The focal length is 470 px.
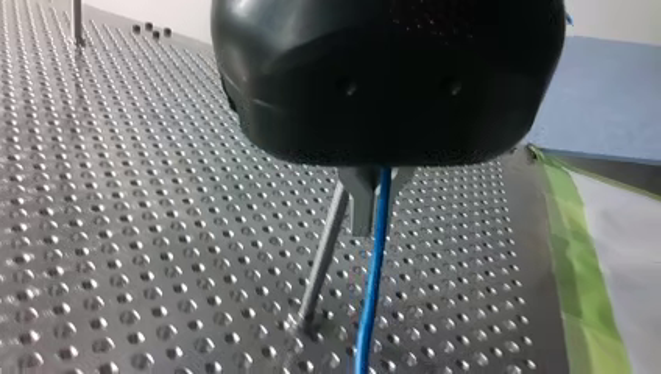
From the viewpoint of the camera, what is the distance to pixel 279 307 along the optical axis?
26.5 centimetres

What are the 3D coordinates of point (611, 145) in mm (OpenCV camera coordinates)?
(372, -75, 641)

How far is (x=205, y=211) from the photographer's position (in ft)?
1.073

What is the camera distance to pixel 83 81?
0.462 metres

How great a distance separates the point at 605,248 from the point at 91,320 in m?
0.417

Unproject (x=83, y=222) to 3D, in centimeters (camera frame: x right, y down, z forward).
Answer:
(-15.2, 1.2, 28.7)

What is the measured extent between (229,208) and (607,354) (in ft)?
0.878

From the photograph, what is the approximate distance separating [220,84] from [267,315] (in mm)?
365

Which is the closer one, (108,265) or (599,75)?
(108,265)

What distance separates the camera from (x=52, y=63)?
48.4cm

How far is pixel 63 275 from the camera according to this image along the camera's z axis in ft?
0.809

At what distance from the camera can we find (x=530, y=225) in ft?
1.424

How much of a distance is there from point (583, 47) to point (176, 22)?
772mm

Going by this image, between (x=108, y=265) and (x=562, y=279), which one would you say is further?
(x=562, y=279)

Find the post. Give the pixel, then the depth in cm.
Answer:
[321,257], 23.6 cm

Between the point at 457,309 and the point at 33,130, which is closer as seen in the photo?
the point at 457,309

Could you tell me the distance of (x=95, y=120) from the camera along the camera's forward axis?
1.316 feet

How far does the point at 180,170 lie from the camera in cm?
36.4
